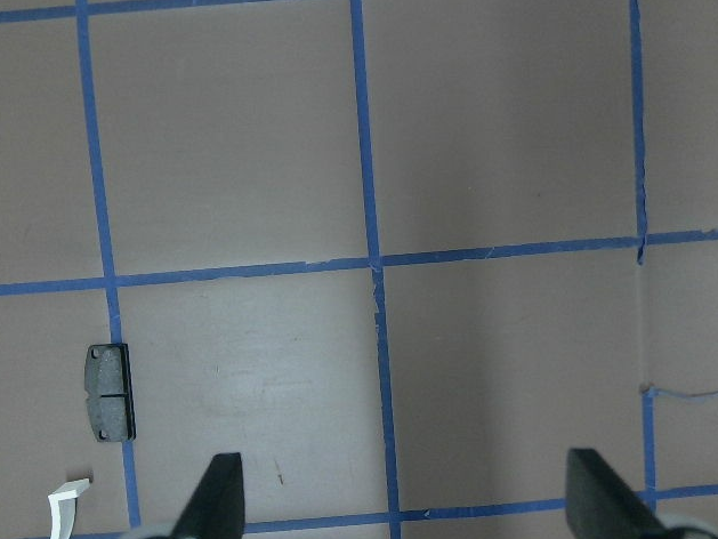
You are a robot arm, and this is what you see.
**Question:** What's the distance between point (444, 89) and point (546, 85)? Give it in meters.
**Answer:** 0.090 m

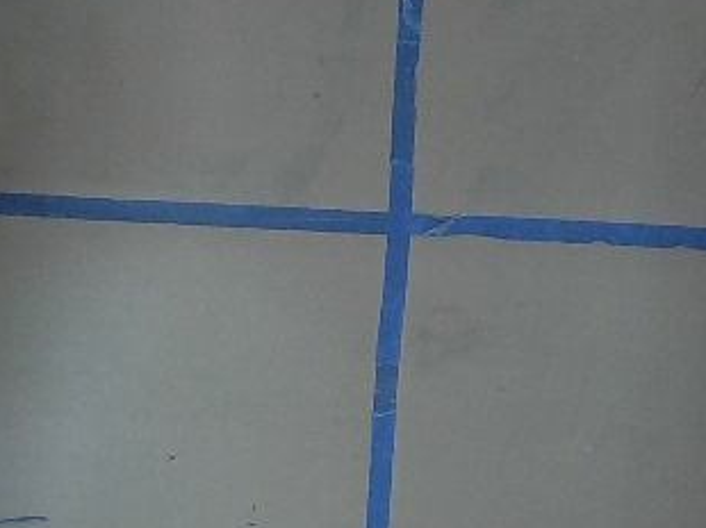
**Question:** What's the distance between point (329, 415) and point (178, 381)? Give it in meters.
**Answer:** 0.068 m

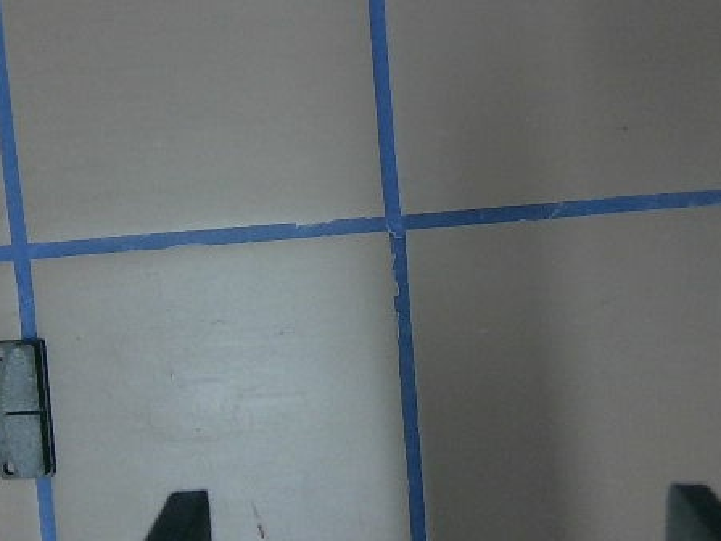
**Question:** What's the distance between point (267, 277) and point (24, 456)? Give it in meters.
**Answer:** 0.192 m

